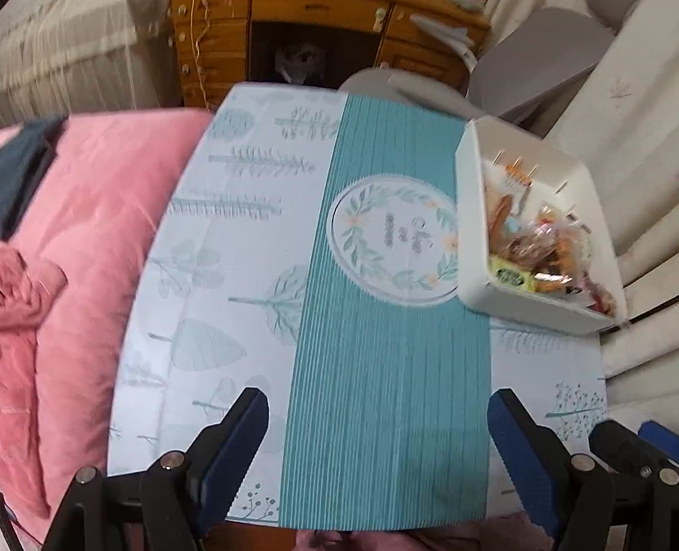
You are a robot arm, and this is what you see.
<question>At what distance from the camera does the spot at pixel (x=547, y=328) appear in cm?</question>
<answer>40.4</answer>
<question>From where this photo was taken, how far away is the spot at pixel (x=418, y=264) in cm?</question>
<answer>42.1</answer>
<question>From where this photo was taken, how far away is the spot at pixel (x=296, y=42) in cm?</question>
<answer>143.6</answer>
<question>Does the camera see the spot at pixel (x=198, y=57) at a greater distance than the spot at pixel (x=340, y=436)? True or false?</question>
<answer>True.</answer>
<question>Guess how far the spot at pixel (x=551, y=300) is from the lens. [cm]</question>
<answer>32.3</answer>
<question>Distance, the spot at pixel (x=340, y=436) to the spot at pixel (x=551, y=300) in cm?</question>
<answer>27.9</answer>
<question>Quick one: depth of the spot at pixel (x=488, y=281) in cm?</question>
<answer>32.3</answer>
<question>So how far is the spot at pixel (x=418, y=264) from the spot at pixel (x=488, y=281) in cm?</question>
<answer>11.3</answer>
